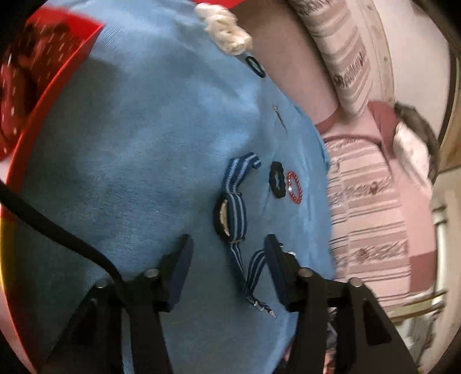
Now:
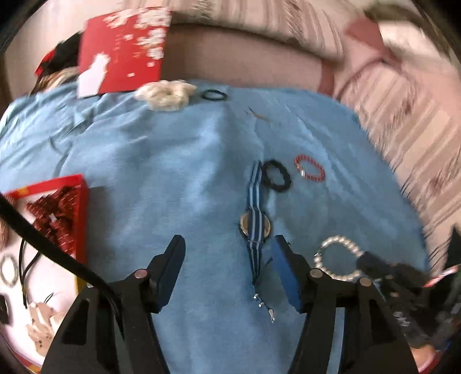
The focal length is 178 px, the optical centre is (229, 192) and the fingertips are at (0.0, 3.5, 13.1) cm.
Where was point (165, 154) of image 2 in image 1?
[205, 86]
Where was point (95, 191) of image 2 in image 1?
[99, 66]
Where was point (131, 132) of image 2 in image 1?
[182, 34]
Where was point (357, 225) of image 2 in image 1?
[305, 253]
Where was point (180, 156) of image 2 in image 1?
[219, 101]
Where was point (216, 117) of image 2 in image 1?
[255, 89]
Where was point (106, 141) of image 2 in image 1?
[148, 19]
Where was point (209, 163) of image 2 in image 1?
[244, 131]
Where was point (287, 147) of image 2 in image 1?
[288, 159]
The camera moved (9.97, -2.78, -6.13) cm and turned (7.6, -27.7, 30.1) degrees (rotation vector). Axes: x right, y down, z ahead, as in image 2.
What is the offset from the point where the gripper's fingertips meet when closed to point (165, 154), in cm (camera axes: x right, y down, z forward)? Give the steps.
Match in image 1: (205, 86)
Lens distortion: significant, but it mostly cancels in the depth
With the camera's turn undone = (205, 86) rotated by (-7.6, 27.7, -30.1) degrees = (246, 119)
Parallax in x = 246 − 165 = 81 px
Pixels from centre = 246 − 229 = 17 px
Depth = (focal length × move right − pixels from centre × move ahead) / parallax = (178 × 9.97 − 17 × (-6.13)) / 81 = (1774.66 − (-104.21)) / 81 = 1878.87 / 81 = 23.2 cm
Right of the camera ≈ -8.9 cm
Down from the camera ≈ -5.4 cm
From the fingertips = (right, down, depth) − fingertips = (-8.9, -5.4, 23.2) − (0.0, 3.5, 13.1) = (-8.9, -8.9, 10.1) cm
Between the fingers? no
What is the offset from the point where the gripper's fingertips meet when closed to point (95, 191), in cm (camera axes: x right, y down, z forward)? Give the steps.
Match in image 1: (99, 66)
Lens distortion: significant, but it mostly cancels in the depth
With the camera's turn undone = (99, 66) rotated by (-7.6, 27.7, -30.1) degrees = (177, 161)
Parallax in x = 177 − 95 = 82 px
Pixels from centre = 177 − 229 = -52 px
Depth = (focal length × move right − pixels from centre × move ahead) / parallax = (178 × 9.97 − (-52) × (-6.13)) / 82 = (1774.66 − 318.76) / 82 = 1455.9 / 82 = 17.8 cm
Right of the camera ≈ -17.1 cm
Down from the camera ≈ -0.1 cm
From the fingertips = (right, down, depth) − fingertips = (-17.1, -0.1, 17.8) − (0.0, 3.5, 13.1) = (-17.1, -3.6, 4.7) cm
Between the fingers? no
